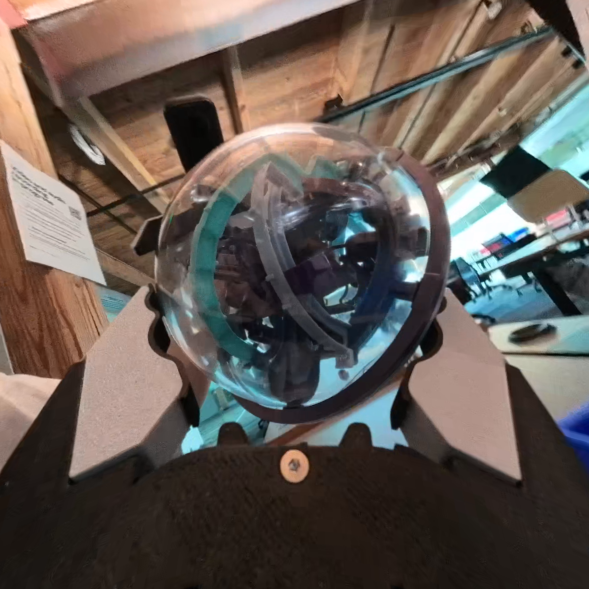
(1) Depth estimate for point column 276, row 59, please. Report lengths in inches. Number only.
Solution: 94.3
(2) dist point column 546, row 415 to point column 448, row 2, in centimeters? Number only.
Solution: 428.8
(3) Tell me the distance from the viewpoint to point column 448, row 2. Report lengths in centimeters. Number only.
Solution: 259.4
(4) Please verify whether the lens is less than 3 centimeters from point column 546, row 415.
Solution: No.
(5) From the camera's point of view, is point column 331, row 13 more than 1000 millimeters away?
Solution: Yes.
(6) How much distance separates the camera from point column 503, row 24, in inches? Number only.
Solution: 126.3
